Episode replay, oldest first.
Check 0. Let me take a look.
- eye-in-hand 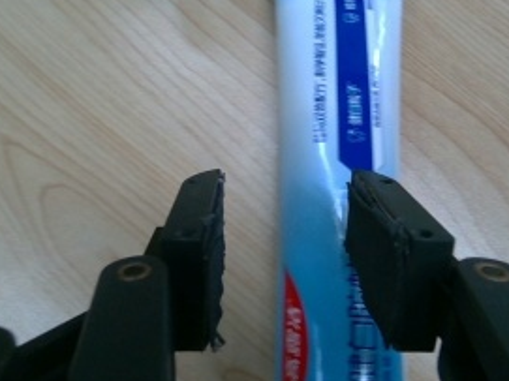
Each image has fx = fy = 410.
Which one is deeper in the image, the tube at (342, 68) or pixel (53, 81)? pixel (53, 81)
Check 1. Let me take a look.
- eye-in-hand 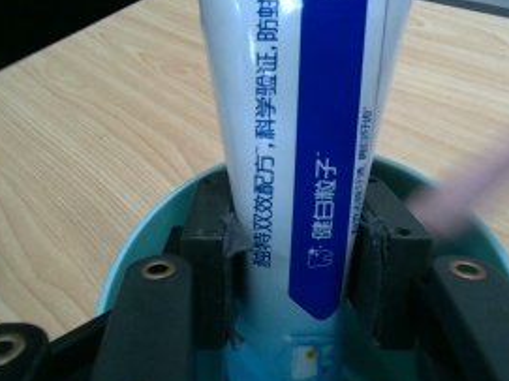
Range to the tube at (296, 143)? 2.8 inches
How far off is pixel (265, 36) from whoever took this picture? 2.6 inches
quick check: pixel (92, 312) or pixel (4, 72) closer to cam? pixel (92, 312)
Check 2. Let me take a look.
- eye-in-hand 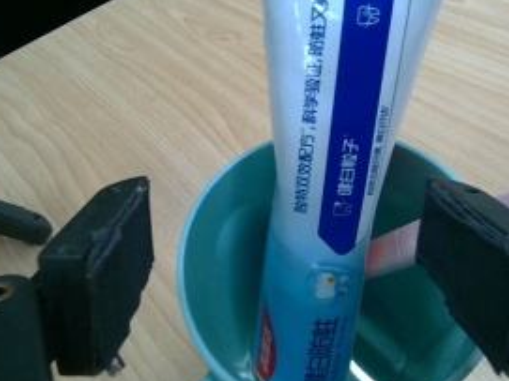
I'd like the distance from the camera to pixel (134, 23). 15.6 inches
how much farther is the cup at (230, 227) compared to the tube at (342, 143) 1.6 inches
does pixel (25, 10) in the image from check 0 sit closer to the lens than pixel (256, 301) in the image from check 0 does no
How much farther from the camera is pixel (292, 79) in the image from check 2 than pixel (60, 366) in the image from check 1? 1.6 inches
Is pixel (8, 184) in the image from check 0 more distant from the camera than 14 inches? no
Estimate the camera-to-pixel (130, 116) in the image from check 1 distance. 12.0 inches
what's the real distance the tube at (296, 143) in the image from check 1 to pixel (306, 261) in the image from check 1 0.9 inches
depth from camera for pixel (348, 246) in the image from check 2 4.5 inches
